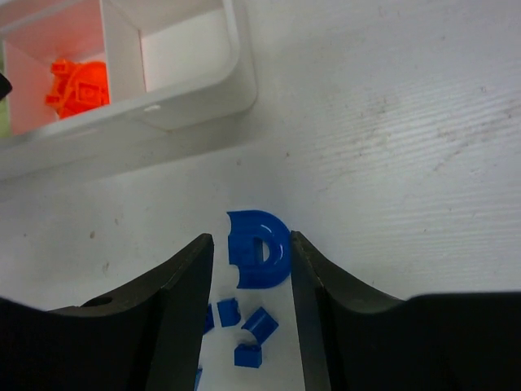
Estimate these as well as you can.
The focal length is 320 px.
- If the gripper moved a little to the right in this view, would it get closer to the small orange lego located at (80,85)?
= no
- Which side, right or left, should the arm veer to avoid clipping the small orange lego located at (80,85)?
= right
